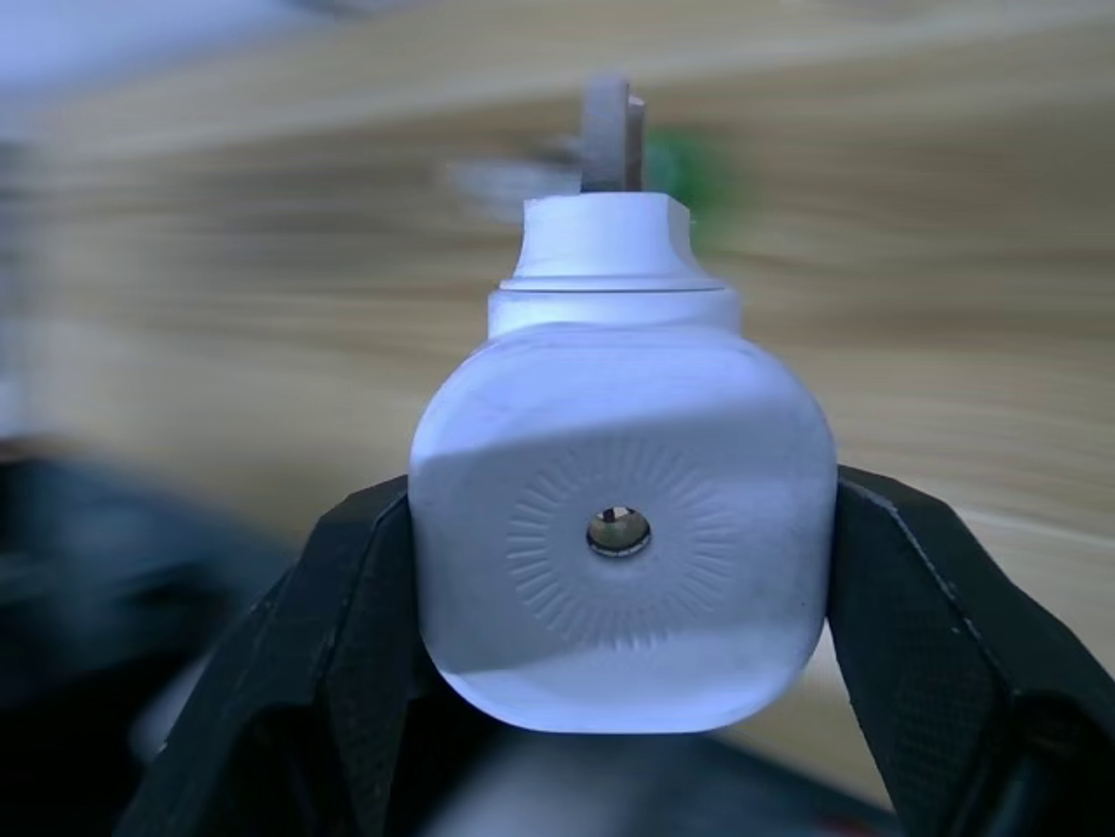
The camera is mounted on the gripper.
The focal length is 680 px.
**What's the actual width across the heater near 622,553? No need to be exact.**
5cm.

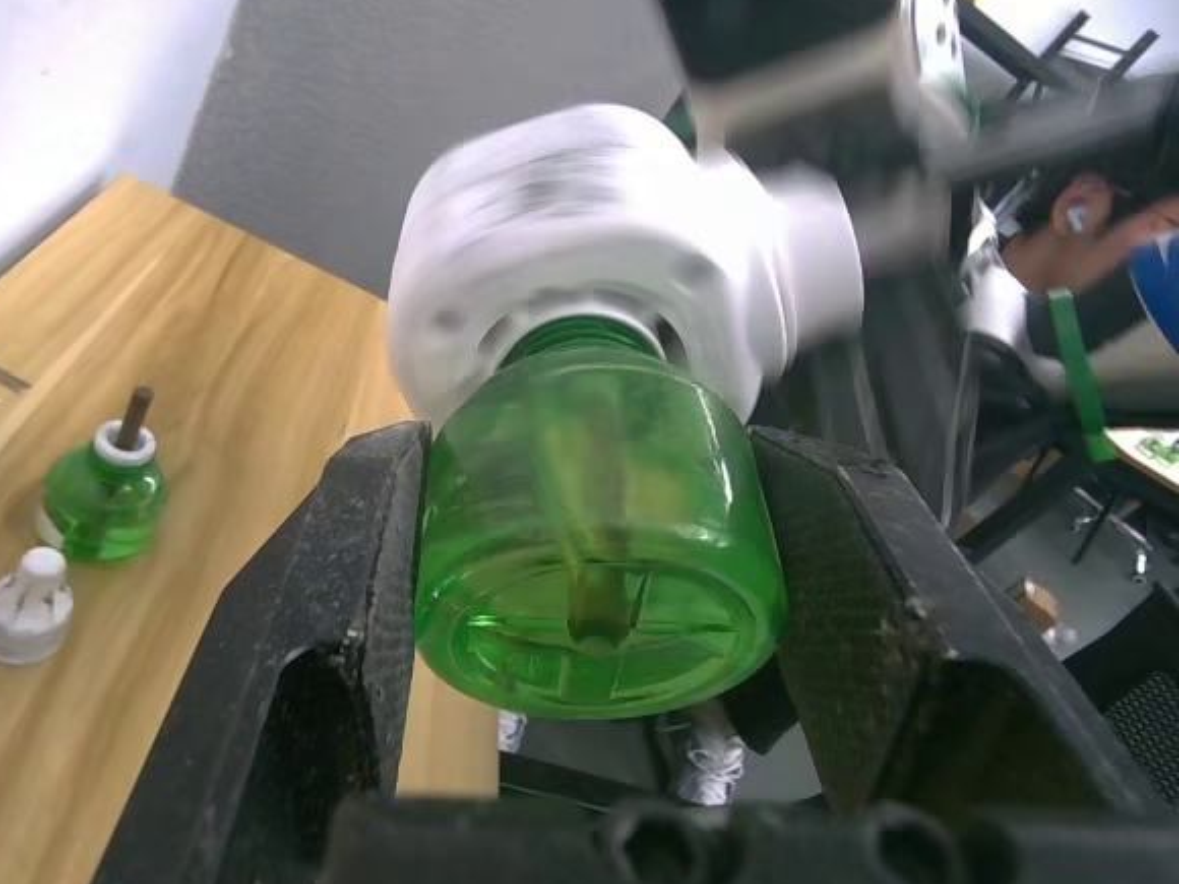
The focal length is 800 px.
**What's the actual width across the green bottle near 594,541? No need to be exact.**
4cm.

